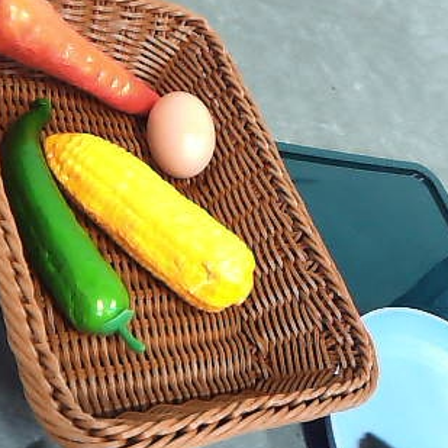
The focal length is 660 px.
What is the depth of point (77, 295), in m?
0.320
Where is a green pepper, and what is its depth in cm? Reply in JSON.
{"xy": [89, 292], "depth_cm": 32.0}
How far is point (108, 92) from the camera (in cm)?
41.6
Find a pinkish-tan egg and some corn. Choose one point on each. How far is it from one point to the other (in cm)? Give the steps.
Pinkish-tan egg: at (179, 129), depth: about 40.6 cm
Corn: at (157, 224), depth: about 35.4 cm
Offset in the image plane: about 6.5 cm
Depth offset = 40.6 - 35.4 = 5.2 cm
Distance = sqrt(offset in the image plane^2 + depth offset^2) = sqrt(6.5^2 + 5.2^2) = 8.3 cm
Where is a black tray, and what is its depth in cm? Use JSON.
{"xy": [402, 245], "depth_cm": 55.0}
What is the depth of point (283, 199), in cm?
40.3
